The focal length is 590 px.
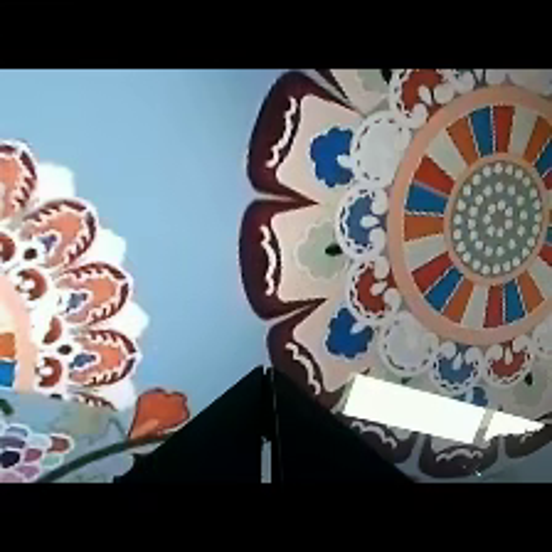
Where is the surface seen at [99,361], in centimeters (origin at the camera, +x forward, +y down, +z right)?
(40.5, 5.1, -10.8)

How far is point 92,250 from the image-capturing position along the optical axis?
391 millimetres

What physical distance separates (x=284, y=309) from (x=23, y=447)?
0.672 ft

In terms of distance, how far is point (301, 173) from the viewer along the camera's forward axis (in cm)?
43.3

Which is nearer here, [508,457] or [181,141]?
[181,141]

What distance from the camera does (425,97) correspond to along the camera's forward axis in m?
0.46

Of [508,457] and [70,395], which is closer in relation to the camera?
[70,395]

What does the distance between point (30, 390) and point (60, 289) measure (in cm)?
7.1

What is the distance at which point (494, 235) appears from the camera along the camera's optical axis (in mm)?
500

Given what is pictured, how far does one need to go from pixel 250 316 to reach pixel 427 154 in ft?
0.62

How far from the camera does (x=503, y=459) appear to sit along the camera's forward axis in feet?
1.79

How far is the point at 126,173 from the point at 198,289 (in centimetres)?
9.3

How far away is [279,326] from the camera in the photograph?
0.45 metres

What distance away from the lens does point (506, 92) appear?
18.94 inches

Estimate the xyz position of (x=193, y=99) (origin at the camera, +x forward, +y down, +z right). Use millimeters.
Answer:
(398, -125, -43)

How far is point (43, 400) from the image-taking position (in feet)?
1.30

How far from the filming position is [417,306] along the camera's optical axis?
0.48 meters

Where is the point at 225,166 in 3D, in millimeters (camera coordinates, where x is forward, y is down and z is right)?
(413, -84, -23)

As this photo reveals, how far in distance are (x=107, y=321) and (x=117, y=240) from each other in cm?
5.6

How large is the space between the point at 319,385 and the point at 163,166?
20.5cm
